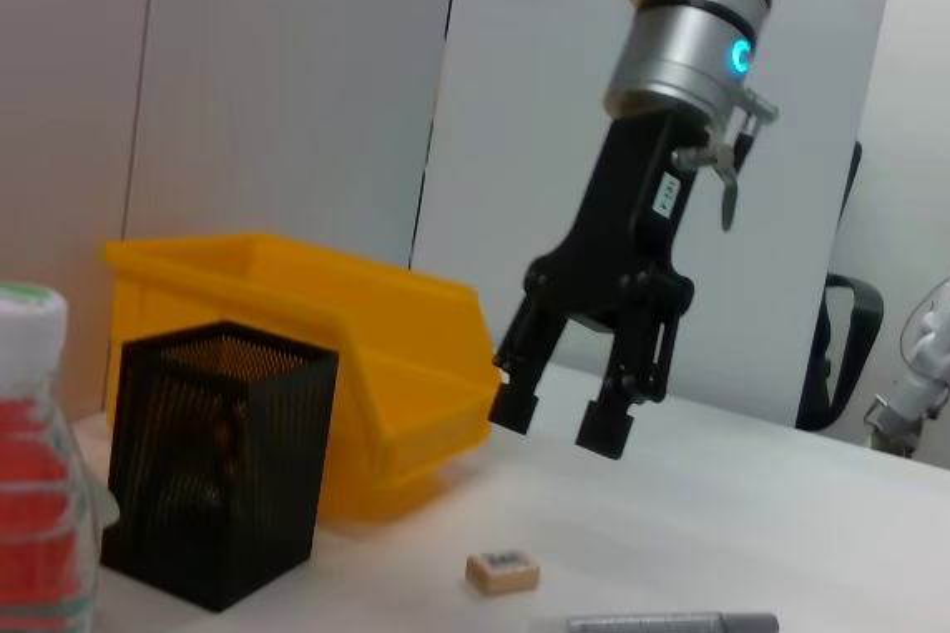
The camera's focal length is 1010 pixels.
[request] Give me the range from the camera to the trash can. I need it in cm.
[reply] 54.0
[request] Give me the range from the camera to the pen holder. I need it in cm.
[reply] 44.7
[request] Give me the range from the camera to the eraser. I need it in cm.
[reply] 51.3
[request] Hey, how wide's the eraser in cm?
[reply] 2.1
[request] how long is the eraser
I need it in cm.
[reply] 3.9
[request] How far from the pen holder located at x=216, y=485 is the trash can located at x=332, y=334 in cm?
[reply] 11.4
